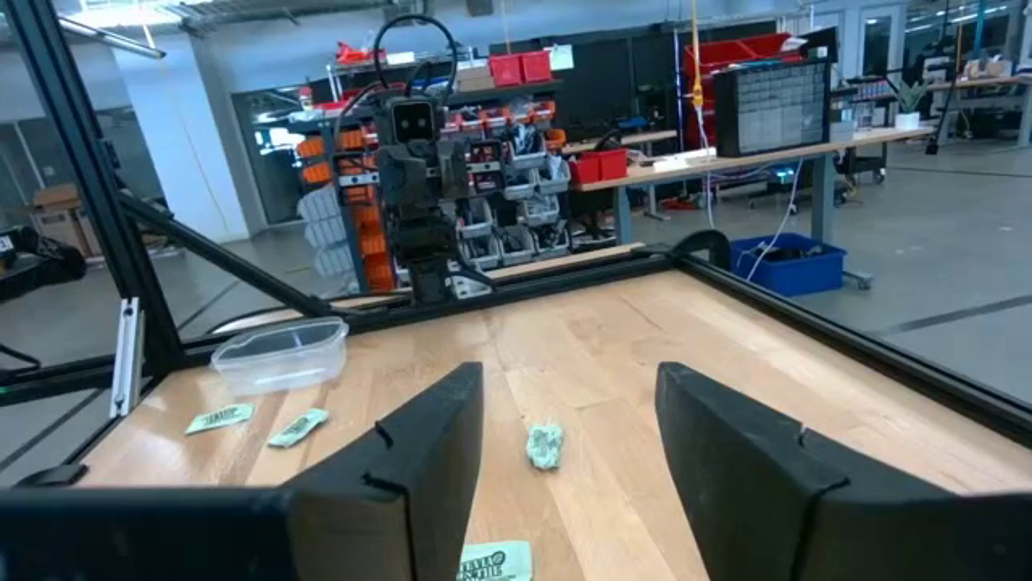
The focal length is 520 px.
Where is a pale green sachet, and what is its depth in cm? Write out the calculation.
Location: (313, 418)
Edges: (275, 446), (323, 411)
Size in the image = sqrt((323 - 275)**2 + (446 - 411)**2) = 59 px
Physical size ~ 5.4 cm
Distance = focal length * physical size / size in the image = 520 * 5.4 / 59 = 47.6 cm
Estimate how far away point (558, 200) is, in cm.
232.9
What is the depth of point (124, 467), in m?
0.474
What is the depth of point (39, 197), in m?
4.240
